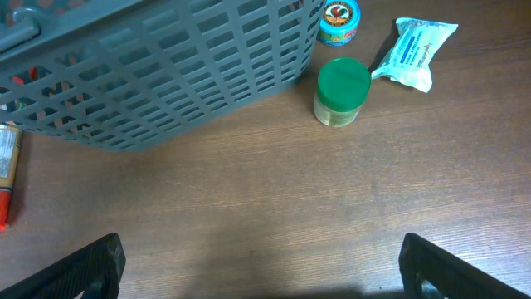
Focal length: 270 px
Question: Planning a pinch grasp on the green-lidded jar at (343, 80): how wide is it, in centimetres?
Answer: Approximately 6.2 cm

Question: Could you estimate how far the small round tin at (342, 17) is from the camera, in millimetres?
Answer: Approximately 426 mm

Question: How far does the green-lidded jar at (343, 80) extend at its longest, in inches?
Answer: Approximately 3.8 in

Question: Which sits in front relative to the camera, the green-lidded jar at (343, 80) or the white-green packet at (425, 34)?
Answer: The green-lidded jar

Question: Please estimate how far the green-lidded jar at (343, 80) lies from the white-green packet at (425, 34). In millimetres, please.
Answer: Approximately 177 mm

